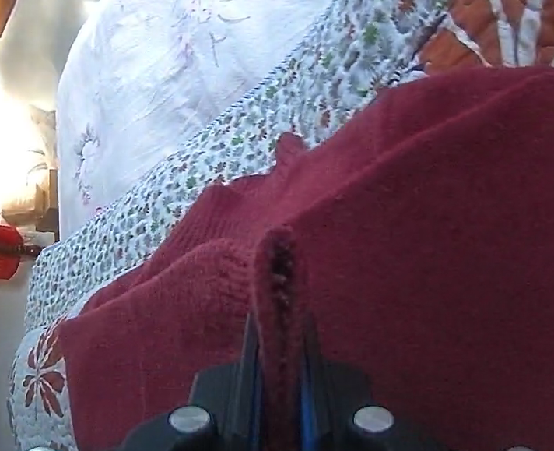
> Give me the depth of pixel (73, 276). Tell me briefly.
Pixel (73, 276) sits about 679 millimetres away.
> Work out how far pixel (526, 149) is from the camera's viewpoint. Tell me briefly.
Approximately 144 millimetres.
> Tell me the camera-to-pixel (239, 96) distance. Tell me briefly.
It's about 684 millimetres away.
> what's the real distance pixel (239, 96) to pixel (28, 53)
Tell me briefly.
It comes to 2038 millimetres.
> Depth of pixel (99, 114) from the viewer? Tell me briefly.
The camera is 1173 millimetres from pixel (99, 114).
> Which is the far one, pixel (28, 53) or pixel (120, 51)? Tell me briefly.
Pixel (28, 53), I'd say.
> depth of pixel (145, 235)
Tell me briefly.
It's roughly 504 millimetres from the lens.
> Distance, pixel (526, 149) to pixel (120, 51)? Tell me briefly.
Straight line: 1142 millimetres.
